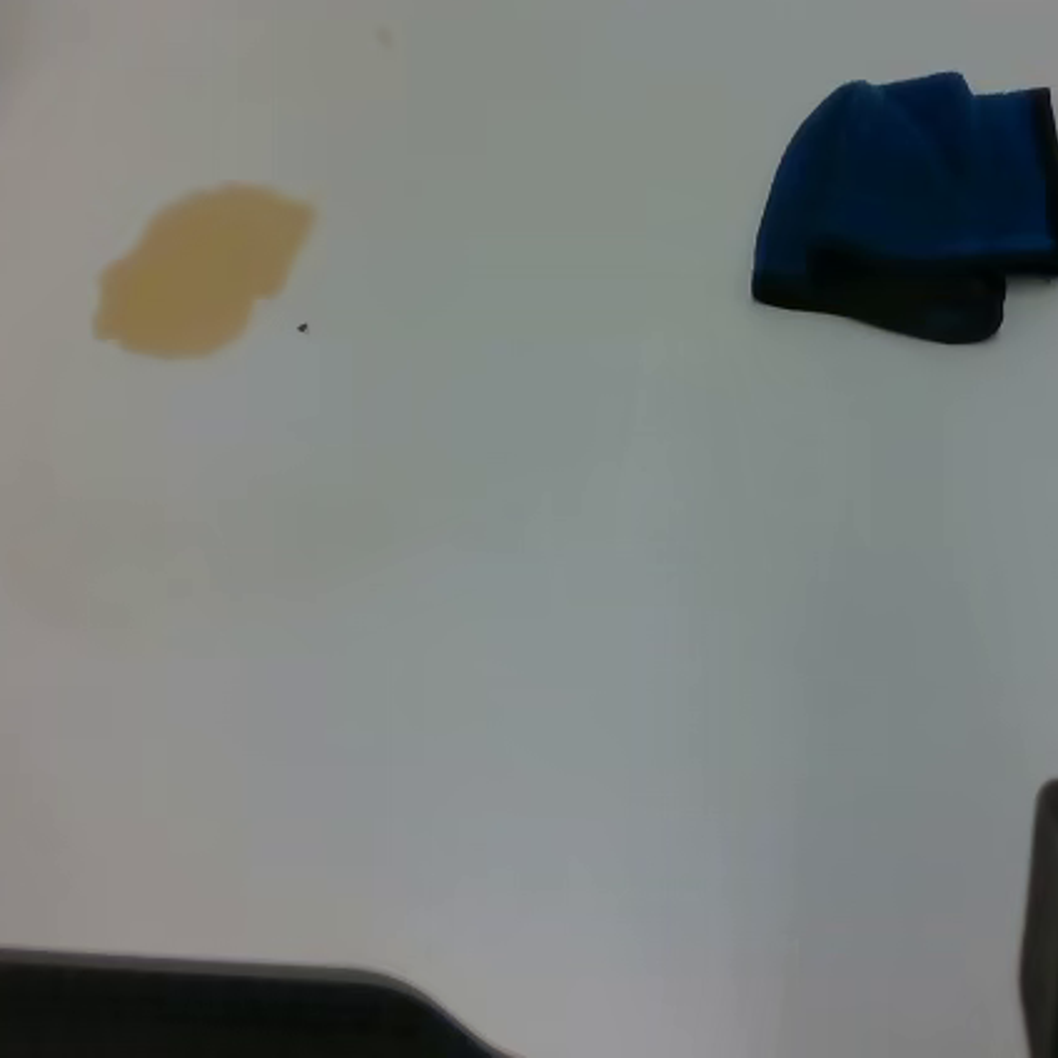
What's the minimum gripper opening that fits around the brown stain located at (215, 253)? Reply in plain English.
I'd estimate 3.6 inches.
